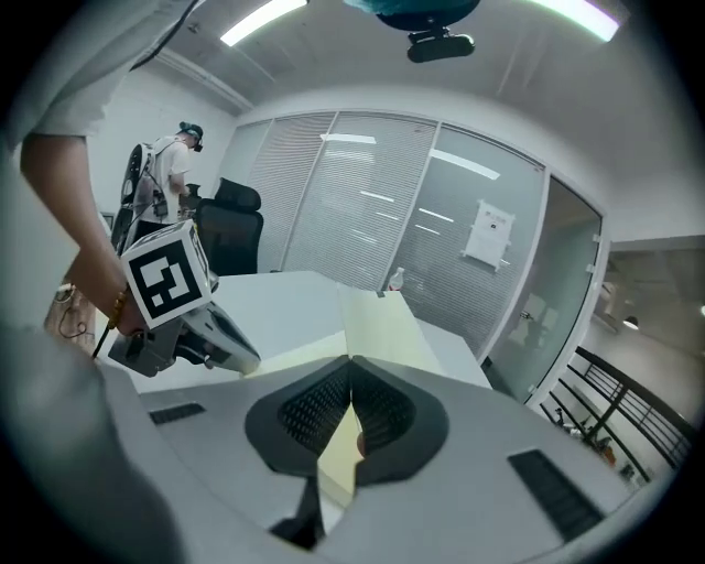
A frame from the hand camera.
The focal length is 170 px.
checking depth order, the spot at pixel (x=258, y=300) or the spot at pixel (x=362, y=241) nearer the camera? Use a full sentence.
From the camera's viewpoint, the closer of the spot at pixel (x=258, y=300) and the spot at pixel (x=362, y=241) is the spot at pixel (x=258, y=300).
Need to know the nearer one: the spot at pixel (x=226, y=239) or the spot at pixel (x=347, y=174). Use a full sentence.
The spot at pixel (x=226, y=239) and the spot at pixel (x=347, y=174) differ in depth, and the closer of them is the spot at pixel (x=226, y=239).
At what distance from the camera does the spot at pixel (x=381, y=152) appear? Use a full sentence.
The estimated depth of the spot at pixel (x=381, y=152) from the camera is 1.26 m.
Guess how far the spot at pixel (x=248, y=165) is from the lens. Use a full sentence.
From the lens, the spot at pixel (x=248, y=165) is about 1.79 m away.
How far is the spot at pixel (x=296, y=247) from me, looking through this camera? Use a full sentence.
Measured from the camera, the spot at pixel (x=296, y=247) is 1.62 m away.
